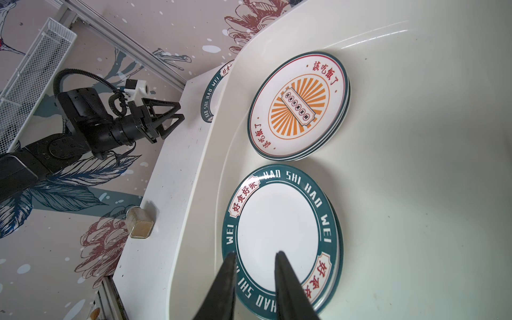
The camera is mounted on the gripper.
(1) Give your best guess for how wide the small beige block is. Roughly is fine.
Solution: Just about 83 mm.
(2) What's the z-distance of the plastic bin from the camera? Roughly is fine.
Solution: I'd say 191 mm.
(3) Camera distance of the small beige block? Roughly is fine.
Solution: About 496 mm from the camera.
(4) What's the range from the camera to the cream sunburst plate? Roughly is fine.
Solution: Around 298 mm.
